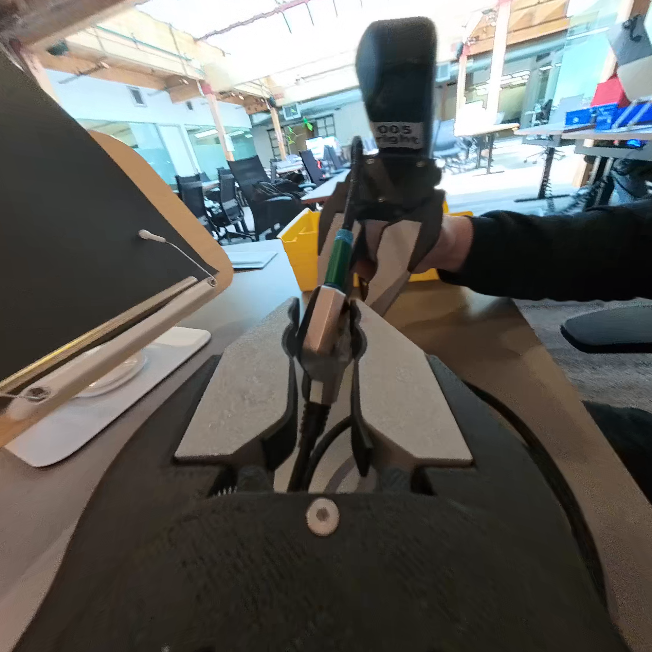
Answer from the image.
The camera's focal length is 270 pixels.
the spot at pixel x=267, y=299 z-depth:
49.1 cm
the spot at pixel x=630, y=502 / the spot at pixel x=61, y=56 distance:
790.6 cm
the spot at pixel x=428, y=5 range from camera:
454.9 cm
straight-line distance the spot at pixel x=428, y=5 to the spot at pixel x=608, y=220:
687.7 cm
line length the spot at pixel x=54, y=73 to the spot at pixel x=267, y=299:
753.7 cm
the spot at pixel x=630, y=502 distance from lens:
16.0 cm
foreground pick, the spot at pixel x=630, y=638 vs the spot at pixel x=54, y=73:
The spot at pixel x=630, y=638
